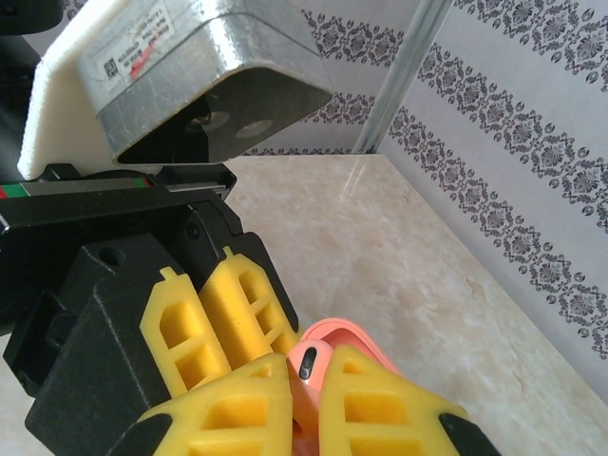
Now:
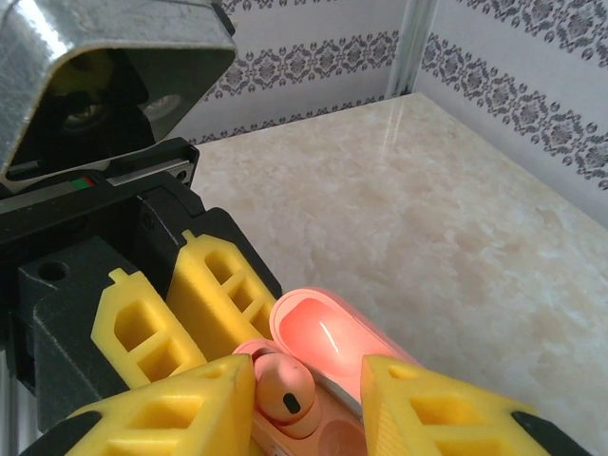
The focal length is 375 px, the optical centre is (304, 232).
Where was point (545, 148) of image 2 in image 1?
[481, 228]
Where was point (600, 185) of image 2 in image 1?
[520, 269]
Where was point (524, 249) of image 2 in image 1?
[453, 314]
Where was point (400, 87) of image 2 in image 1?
[367, 146]
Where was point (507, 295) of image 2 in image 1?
[434, 354]
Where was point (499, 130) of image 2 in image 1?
[446, 204]
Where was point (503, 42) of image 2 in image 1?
[460, 130]
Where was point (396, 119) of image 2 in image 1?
[358, 173]
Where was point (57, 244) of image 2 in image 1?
moved
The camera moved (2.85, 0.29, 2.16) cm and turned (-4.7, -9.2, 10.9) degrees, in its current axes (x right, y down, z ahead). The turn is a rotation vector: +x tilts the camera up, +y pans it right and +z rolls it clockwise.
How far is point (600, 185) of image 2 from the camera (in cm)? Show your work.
Same point in image 1: (520, 269)
Lens distortion: small
Corrected for the turn = (520, 269) rotated by (4.7, 9.2, -10.9) degrees = (609, 188)
Disparity in x = 609 - 600 = 9 px, too small to triangulate
Estimated depth: about 52.4 cm
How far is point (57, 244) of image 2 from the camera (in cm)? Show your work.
Same point in image 1: it moved, so can't triangulate
Estimated depth: about 9.7 cm
